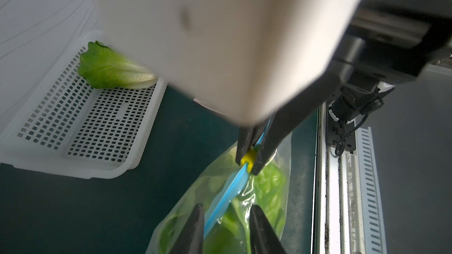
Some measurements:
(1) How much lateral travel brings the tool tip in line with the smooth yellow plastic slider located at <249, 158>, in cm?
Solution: Around 1.4 cm right.
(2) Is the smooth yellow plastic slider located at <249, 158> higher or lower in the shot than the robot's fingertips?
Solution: The smooth yellow plastic slider located at <249, 158> is higher in the shot.
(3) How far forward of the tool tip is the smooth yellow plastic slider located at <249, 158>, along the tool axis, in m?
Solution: Approx. 0.030 m.
